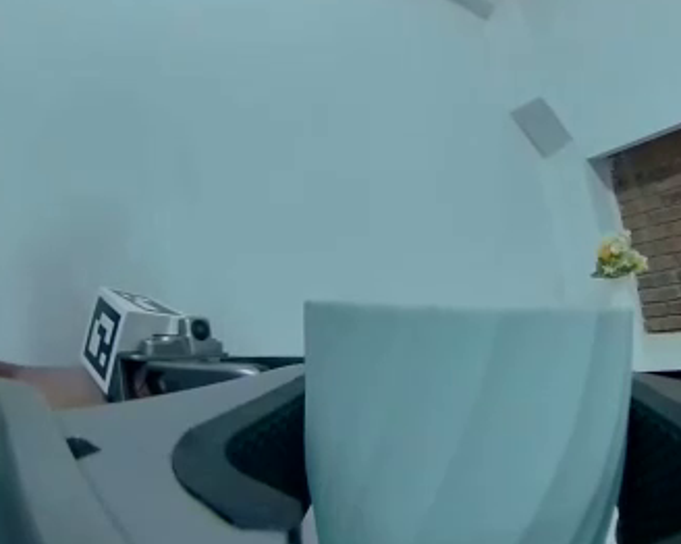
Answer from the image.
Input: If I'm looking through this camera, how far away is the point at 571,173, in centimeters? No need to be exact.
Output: 85
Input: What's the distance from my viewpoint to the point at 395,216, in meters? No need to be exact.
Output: 0.73
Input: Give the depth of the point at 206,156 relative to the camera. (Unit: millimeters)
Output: 605
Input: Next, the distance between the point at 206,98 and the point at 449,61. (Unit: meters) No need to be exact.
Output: 0.74
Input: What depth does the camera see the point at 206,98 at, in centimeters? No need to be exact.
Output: 60
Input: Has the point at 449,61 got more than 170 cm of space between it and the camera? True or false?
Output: false
